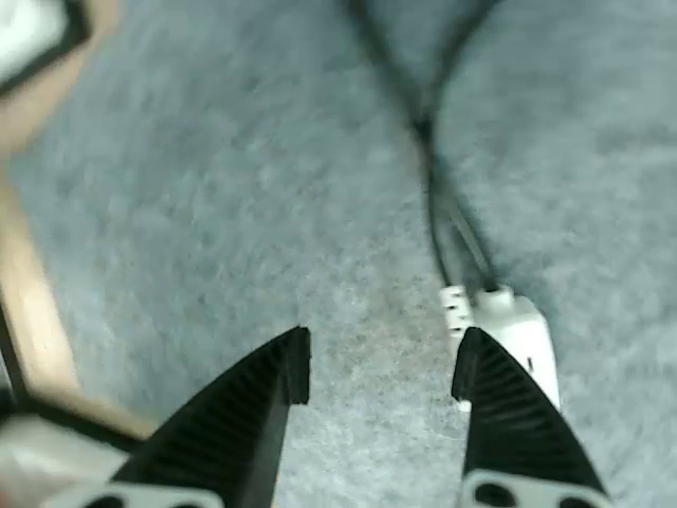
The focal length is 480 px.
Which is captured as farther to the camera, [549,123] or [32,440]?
[32,440]

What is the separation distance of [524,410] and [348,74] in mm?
106

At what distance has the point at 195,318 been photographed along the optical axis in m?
0.174

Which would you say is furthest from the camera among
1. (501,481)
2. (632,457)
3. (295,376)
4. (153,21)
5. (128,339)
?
(632,457)

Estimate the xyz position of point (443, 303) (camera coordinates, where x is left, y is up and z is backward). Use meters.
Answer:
(-0.035, -0.018, -0.178)

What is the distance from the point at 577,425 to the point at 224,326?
0.152 m

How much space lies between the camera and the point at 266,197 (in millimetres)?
159

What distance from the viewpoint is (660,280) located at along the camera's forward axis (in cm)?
17.8

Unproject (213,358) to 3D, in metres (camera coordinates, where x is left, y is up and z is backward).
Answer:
(0.052, -0.039, -0.181)

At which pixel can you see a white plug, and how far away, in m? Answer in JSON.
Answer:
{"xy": [512, 334], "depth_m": 0.166}

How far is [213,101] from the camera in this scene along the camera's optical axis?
0.485 feet

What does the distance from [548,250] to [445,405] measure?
0.246 feet

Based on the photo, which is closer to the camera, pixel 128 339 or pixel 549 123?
pixel 549 123

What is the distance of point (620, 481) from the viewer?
216 millimetres

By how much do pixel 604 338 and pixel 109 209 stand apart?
18.7 cm

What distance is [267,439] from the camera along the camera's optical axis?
0.313 feet

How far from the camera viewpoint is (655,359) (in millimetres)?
192

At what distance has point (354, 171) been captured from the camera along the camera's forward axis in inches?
6.21
